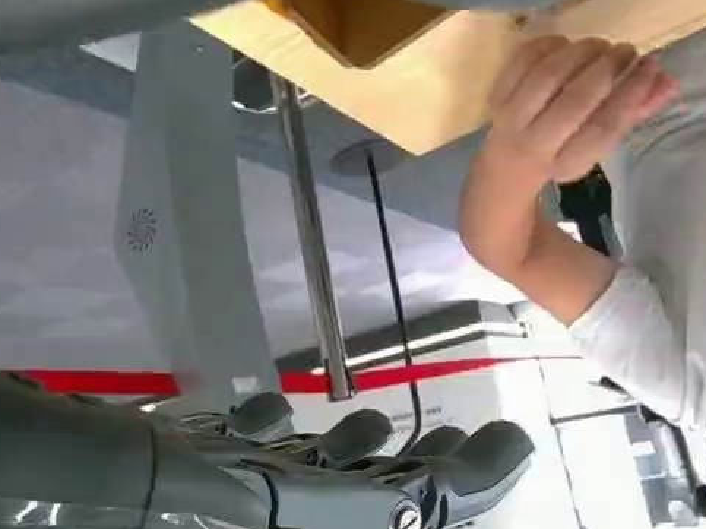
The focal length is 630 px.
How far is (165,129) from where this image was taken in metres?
1.227

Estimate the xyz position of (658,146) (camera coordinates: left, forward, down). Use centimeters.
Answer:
(-34.7, 72.9, -13.3)

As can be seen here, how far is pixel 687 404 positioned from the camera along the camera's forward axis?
0.678 m

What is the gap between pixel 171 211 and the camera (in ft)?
3.897

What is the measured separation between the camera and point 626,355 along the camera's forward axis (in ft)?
2.231

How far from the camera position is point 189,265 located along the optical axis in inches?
46.14

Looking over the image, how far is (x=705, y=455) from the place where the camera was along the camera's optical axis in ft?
5.076

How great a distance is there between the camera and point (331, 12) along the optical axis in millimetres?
214

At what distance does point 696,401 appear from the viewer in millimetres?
672

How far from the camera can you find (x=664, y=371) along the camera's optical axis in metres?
0.677

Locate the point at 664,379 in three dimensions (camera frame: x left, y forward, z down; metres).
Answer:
(-0.335, 0.679, 0.124)

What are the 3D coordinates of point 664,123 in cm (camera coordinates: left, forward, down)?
(-34.8, 71.9, -15.7)
